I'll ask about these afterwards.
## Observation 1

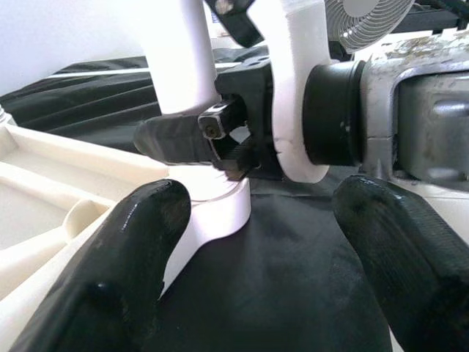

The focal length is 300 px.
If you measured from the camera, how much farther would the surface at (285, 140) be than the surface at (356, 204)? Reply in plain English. Looks like 1.1 inches.
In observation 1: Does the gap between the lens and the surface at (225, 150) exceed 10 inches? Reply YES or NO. NO.
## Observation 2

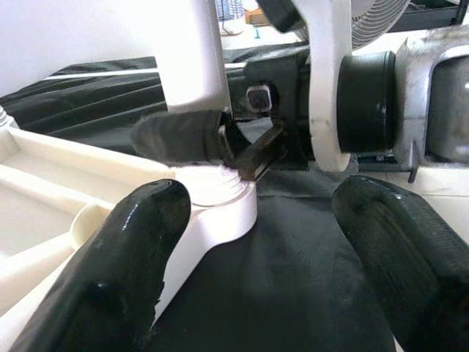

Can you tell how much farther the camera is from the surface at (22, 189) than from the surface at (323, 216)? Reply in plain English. Around 1.6 inches, I think.
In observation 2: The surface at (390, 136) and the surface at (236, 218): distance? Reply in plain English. Looks like 4.7 inches.
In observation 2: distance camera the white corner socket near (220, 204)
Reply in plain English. It's 7.7 inches away.
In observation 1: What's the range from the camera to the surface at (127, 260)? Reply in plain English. Roughly 2.5 inches.
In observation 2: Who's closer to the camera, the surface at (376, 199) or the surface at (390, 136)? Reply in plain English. The closer one is the surface at (376, 199).
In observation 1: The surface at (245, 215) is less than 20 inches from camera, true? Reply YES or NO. YES.
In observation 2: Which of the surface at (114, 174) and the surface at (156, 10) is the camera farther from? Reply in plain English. The surface at (114, 174), I'd say.
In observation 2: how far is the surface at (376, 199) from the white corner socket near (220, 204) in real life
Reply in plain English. About 5.1 inches.
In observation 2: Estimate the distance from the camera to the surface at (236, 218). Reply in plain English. Somewhere near 8.2 inches.
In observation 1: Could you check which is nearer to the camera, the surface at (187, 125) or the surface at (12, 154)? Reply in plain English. That's the surface at (187, 125).
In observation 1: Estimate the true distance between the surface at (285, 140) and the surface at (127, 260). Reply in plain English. It comes to 2.8 inches.
